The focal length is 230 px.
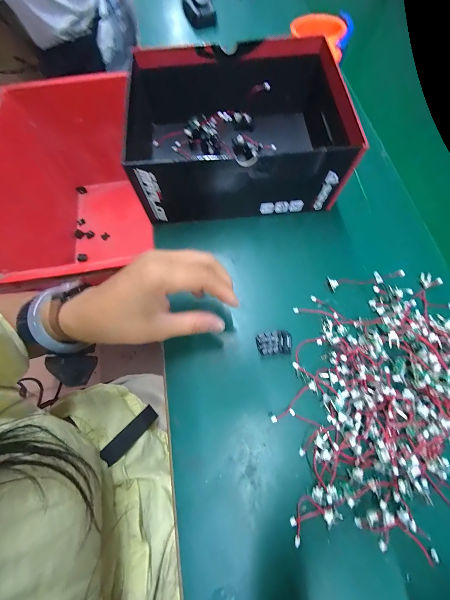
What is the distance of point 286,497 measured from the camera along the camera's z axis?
203mm

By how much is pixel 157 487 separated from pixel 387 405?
28.3 centimetres

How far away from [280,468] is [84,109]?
2.984ft

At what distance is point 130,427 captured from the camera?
1.011 ft

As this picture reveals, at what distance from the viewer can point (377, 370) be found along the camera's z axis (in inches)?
8.77

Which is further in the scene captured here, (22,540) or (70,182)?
(70,182)

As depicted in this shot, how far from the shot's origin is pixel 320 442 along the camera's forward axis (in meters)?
0.208

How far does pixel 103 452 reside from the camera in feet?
0.905

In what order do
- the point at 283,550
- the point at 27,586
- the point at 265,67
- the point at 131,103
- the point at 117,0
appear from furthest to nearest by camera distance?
1. the point at 117,0
2. the point at 265,67
3. the point at 131,103
4. the point at 283,550
5. the point at 27,586

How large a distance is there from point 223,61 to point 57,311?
35.4 cm

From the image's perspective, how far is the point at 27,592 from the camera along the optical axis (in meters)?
0.130

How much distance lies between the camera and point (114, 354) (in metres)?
0.978

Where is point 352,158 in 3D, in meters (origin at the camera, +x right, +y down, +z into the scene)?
(0.129, -0.144, 0.231)

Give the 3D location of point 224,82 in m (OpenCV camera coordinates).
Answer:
(0.000, -0.294, 0.308)

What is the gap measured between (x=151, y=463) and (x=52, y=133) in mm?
863

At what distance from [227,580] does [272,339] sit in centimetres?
19.8

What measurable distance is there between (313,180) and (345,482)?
300mm

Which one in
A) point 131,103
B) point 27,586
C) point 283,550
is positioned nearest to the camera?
point 27,586

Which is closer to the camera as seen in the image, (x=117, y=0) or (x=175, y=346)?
(x=175, y=346)

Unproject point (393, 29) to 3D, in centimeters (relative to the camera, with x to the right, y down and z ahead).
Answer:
(85.0, -136.2, 114.6)

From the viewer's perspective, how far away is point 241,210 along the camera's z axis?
28.9cm

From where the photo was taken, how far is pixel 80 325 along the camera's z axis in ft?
0.622
